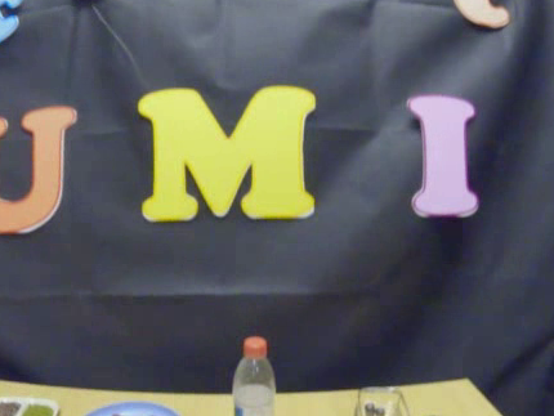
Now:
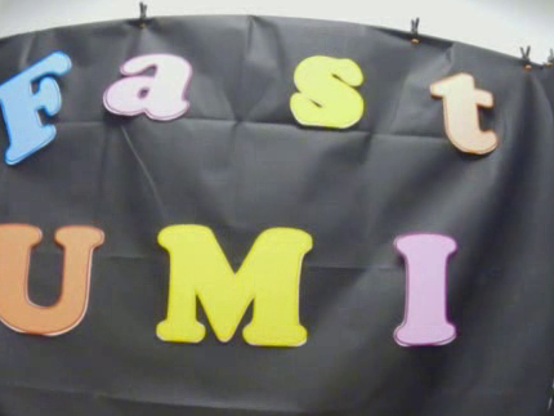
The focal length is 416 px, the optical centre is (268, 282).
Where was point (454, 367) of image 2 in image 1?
[475, 245]
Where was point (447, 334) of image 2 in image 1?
[469, 204]
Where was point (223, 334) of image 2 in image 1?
[219, 207]
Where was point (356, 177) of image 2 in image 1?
[360, 39]
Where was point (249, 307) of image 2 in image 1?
[247, 174]
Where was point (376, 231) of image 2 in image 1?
[386, 92]
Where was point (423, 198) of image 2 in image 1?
[435, 64]
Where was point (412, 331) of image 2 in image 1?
[432, 200]
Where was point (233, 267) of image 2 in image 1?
[226, 131]
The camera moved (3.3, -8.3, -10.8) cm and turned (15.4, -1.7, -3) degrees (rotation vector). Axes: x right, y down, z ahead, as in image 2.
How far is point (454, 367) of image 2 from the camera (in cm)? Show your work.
Same point in image 1: (475, 245)
Lens distortion: too large to triangulate
Depth ≈ 97.0 cm
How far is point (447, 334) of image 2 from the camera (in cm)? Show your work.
Same point in image 1: (469, 204)
Lens distortion: too large to triangulate
Depth ≈ 96.0 cm
